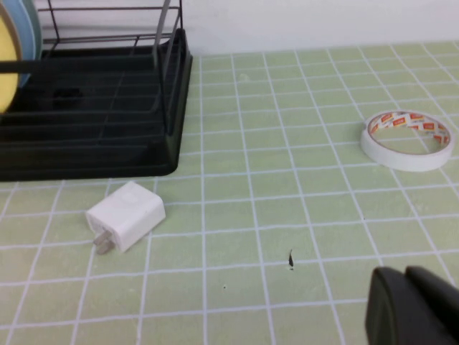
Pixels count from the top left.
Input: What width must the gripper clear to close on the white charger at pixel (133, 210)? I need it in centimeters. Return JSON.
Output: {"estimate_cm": 6.7}
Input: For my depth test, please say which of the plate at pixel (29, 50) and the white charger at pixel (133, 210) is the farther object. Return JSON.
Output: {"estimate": "plate"}
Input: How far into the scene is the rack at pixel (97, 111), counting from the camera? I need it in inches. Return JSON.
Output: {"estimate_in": 21.0}
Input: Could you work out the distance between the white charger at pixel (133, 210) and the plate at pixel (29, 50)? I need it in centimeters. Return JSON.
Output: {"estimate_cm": 26.8}
